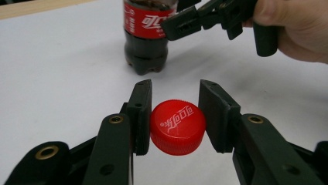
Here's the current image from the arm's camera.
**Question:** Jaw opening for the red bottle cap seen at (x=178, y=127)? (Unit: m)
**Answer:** 0.029 meters

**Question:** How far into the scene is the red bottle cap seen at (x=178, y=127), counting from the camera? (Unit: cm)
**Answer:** 8.5 centimeters

